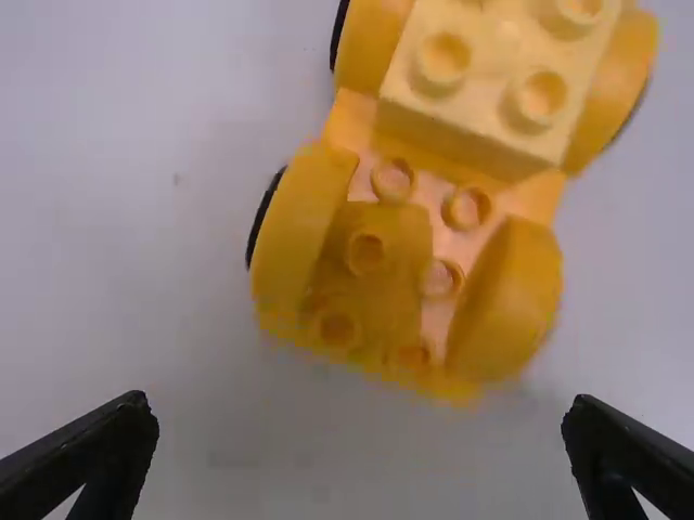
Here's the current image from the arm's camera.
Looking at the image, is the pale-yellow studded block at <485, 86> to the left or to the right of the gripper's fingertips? Right
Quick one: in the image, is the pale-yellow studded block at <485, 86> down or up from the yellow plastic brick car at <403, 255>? Up
